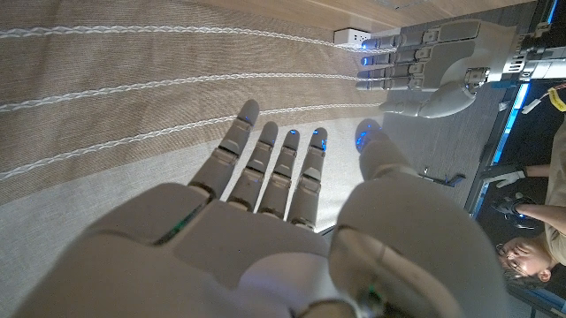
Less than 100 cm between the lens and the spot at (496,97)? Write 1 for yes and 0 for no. 0
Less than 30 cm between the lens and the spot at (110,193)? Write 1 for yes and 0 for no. 0
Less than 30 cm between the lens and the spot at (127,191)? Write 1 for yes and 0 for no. 0
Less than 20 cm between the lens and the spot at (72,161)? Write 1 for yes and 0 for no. 0
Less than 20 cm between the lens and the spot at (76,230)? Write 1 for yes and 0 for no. 0
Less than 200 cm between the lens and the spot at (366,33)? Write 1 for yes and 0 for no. 1
